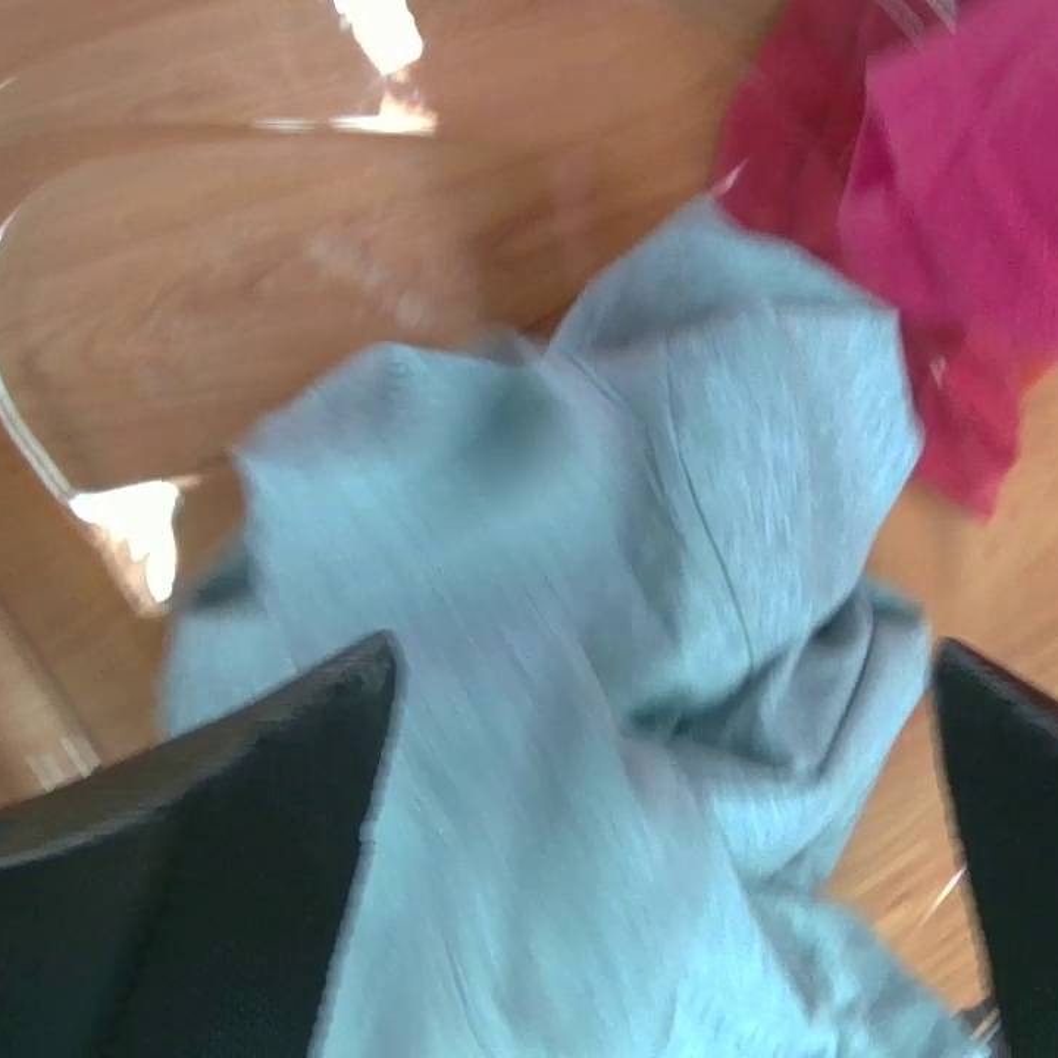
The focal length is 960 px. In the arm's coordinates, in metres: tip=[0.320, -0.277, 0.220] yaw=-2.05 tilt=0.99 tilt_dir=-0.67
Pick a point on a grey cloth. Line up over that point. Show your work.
Grey cloth: at (587, 509)
Where the gripper would land: (556, 646)
Gap right in the picture ~ 0.009 m
Gap up in the picture ~ 0.036 m
Picture right, in the arm's axes = (cos(yaw), sin(yaw)) = (cos(-2.05), sin(-2.05)) = (-0.461, -0.887)
Picture up, in the arm's axes = (-sin(yaw), cos(yaw)) = (0.887, -0.461)
Move = gap right * picture right + gap up * picture up = 0.009 * (-0.461, -0.887) + 0.036 * (0.887, -0.461) = (0.028, -0.025) m
Target = tip + move = (0.320, -0.277) + (0.028, -0.025) = (0.348, -0.302) m
Length of the move = sqrt(0.028**2 + (-0.025)**2) = 0.038 m
Already lined up (within 0.02 m)? 0.038 >= 0.02, so no
